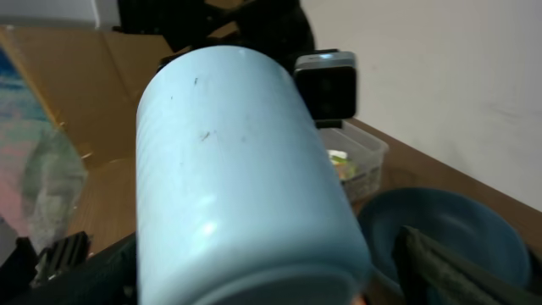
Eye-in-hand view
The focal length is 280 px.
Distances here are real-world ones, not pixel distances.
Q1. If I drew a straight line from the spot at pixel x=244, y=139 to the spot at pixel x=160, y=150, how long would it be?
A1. It comes to 3 cm.

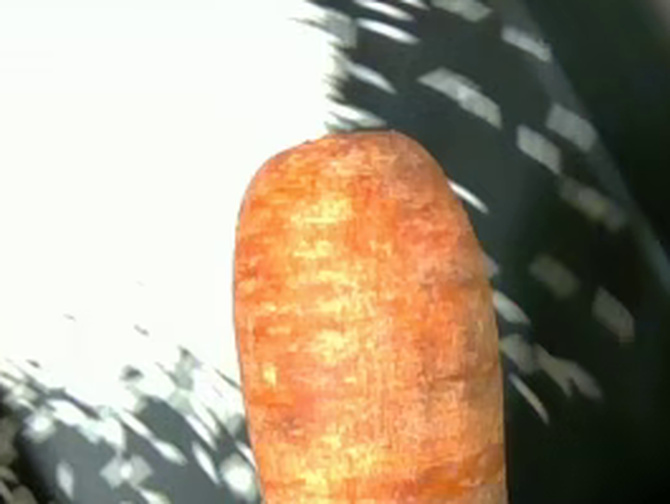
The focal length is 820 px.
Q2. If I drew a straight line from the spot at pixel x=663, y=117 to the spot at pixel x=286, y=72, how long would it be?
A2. It comes to 9 cm.

